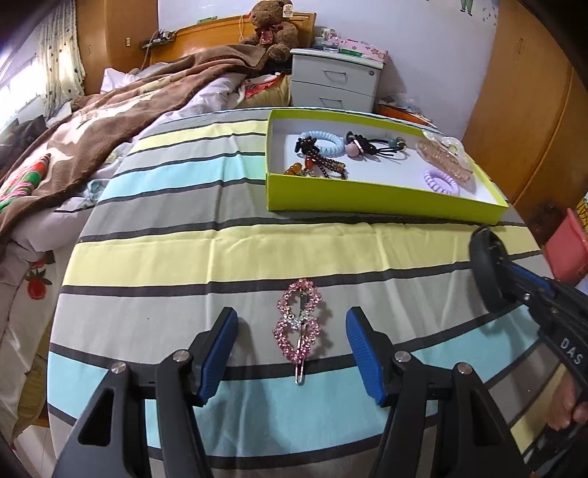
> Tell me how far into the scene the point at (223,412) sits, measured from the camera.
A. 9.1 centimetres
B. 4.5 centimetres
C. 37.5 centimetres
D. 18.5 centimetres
A
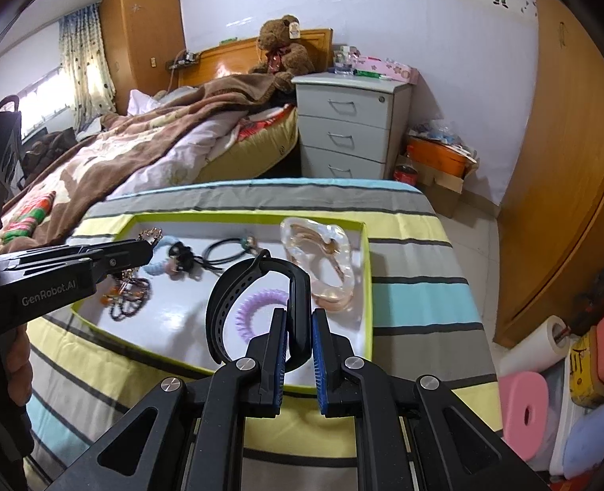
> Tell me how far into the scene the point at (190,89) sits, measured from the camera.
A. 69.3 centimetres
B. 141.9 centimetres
B
